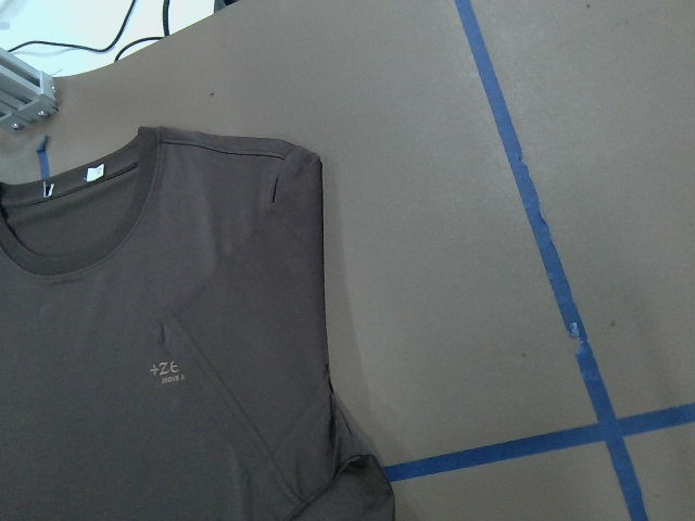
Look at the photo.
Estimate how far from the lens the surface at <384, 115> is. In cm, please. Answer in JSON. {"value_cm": 37.6}
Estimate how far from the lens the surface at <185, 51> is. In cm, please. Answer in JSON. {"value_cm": 45.0}
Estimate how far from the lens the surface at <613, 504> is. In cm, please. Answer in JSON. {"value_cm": 28.2}
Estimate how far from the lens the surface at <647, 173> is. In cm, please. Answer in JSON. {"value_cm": 31.2}
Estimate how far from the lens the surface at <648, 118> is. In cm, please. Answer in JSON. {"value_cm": 31.8}
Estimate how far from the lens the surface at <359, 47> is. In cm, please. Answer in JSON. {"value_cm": 39.5}
